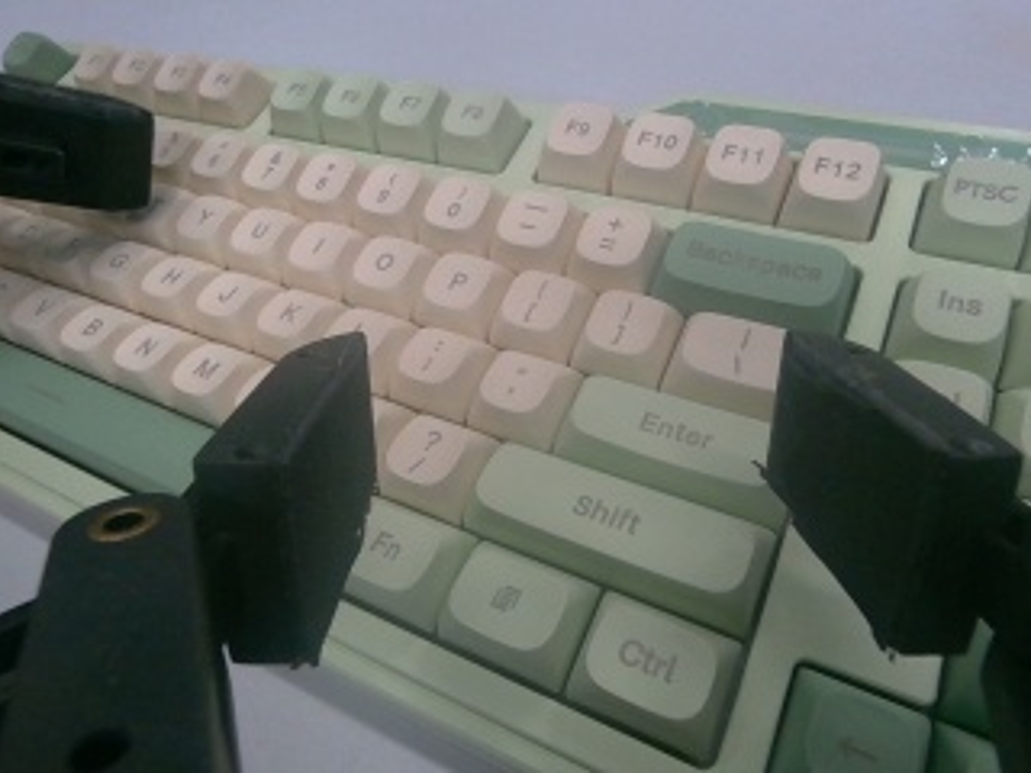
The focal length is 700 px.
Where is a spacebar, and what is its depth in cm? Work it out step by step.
Pixel: (66, 410)
Endpoints: (29, 440), (60, 366)
Size in pixels = √((60 - 29)² + (440 - 366)²) = 80 px
Real size ≈ 1.8 cm
Depth = focal length · real size / size in pixels = 700 · 1.8 / 80 = 15.8 cm
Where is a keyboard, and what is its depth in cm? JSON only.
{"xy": [575, 256], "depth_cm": 14.4}
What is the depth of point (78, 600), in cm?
5.7
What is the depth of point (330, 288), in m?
0.159
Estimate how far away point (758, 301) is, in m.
0.129
